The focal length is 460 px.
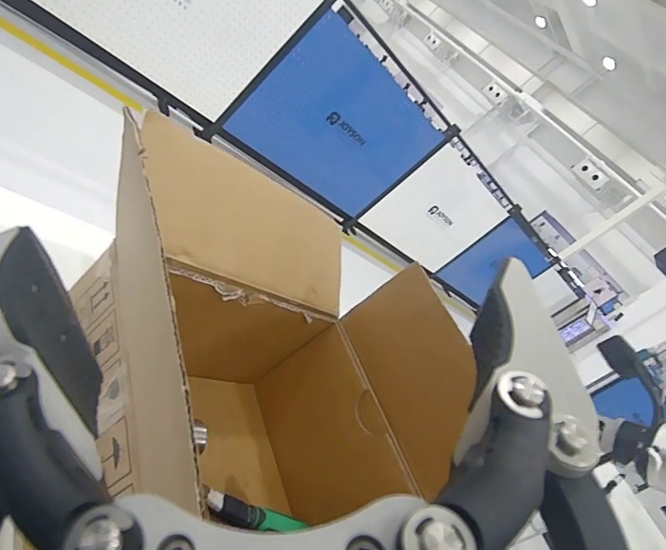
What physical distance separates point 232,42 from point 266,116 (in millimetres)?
506

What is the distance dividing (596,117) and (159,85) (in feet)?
19.84

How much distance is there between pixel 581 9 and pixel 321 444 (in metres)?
6.95

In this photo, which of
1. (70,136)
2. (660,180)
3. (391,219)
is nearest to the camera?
(70,136)

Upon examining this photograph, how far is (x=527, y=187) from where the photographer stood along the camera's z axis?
21.195 feet

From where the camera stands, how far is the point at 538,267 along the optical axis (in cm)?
453.1

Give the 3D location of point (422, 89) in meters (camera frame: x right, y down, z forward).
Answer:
(0.579, -1.193, 2.932)

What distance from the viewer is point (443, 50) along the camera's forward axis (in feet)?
22.37

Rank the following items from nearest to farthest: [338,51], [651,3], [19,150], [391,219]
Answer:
[19,150] < [338,51] < [391,219] < [651,3]

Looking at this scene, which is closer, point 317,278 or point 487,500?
point 487,500

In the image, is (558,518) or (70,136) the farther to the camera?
(70,136)

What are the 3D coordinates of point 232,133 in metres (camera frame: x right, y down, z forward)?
(-0.607, -0.871, 2.694)

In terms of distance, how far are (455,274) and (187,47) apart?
3.10 m

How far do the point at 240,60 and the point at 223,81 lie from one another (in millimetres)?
150

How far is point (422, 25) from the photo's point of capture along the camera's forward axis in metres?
6.92

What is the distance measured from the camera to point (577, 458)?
8.7 cm

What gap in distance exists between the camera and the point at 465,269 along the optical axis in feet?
14.26

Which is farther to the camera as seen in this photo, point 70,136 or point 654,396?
point 70,136

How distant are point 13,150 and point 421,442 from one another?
5.154 ft

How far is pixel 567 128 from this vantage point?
6415mm

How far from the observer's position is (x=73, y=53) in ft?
6.68

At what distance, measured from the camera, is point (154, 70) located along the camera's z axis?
2.23m

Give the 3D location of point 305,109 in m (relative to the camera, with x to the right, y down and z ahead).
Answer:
(-0.160, -1.023, 2.750)
